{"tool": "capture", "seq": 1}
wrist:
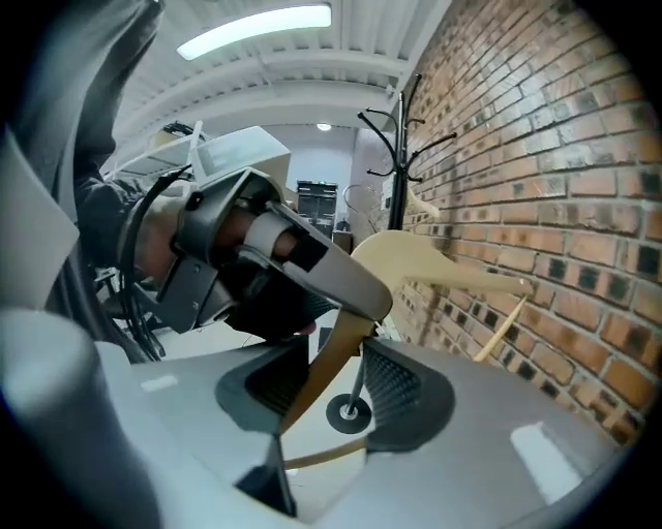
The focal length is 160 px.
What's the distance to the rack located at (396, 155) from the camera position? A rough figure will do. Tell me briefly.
Roughly 0.5 m from the viewpoint.
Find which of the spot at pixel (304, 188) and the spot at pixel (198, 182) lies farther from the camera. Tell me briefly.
Probably the spot at pixel (304, 188).
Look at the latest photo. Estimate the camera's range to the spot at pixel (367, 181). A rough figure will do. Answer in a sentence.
I'd say 2.3 m.
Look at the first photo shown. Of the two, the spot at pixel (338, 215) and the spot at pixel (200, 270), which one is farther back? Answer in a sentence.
My answer is the spot at pixel (338, 215).
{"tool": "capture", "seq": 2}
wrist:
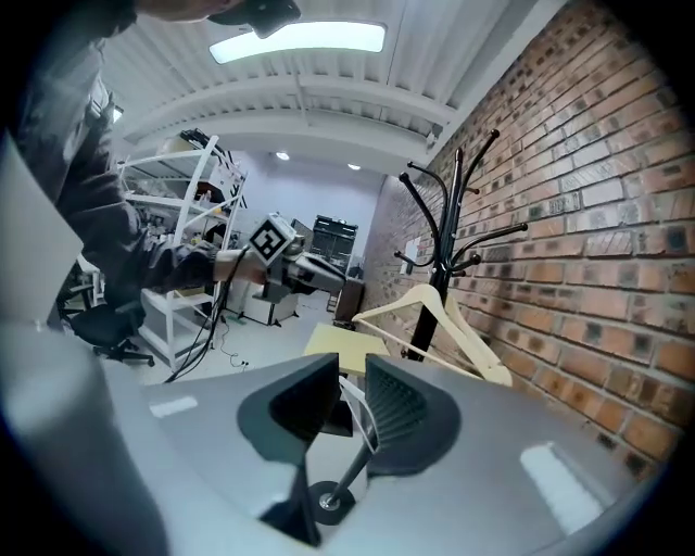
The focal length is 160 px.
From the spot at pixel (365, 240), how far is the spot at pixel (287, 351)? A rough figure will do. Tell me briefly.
Around 3.3 m.
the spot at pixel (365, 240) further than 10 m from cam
no
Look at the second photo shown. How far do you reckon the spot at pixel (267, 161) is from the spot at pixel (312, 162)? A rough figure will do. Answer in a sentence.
I'd say 1.4 m.
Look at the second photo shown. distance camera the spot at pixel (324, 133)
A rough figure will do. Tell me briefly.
Maybe 1.4 m.
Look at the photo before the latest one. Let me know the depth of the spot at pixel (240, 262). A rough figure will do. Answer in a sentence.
I'd estimate 0.1 m.
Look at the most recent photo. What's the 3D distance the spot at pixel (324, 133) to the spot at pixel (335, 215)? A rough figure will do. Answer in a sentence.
That's roughly 2.9 m.
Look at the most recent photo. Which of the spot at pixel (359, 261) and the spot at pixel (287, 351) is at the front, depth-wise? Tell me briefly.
Looks like the spot at pixel (287, 351).
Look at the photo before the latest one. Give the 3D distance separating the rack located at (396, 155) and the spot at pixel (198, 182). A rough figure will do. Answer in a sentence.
I get 0.6 m.
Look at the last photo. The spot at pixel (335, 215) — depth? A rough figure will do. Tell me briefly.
Approximately 4.3 m.
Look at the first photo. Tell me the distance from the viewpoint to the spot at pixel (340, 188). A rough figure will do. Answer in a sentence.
The spot at pixel (340, 188) sits about 4.4 m away.
